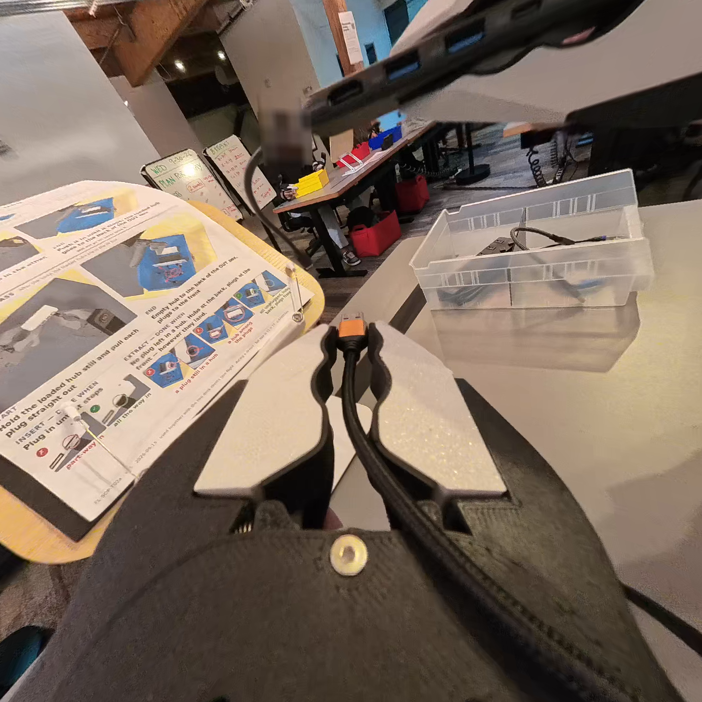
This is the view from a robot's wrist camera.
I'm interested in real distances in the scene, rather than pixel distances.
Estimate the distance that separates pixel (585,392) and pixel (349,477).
approximately 28.2 centimeters
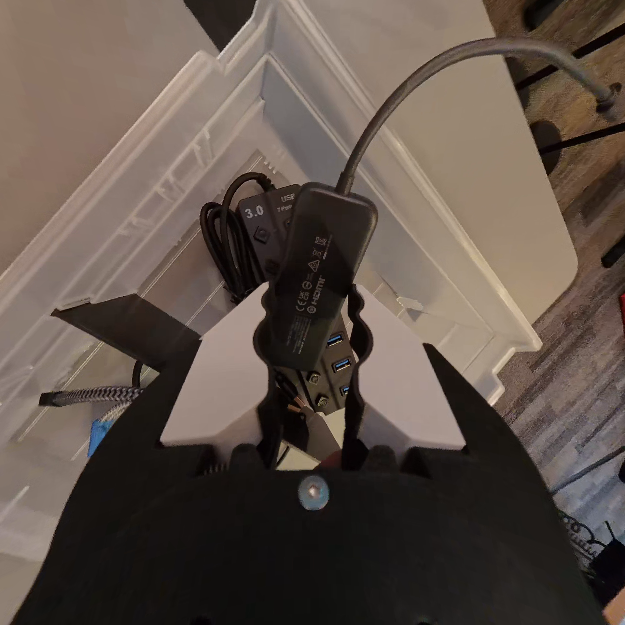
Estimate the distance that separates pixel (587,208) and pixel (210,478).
approximately 204.1 centimeters
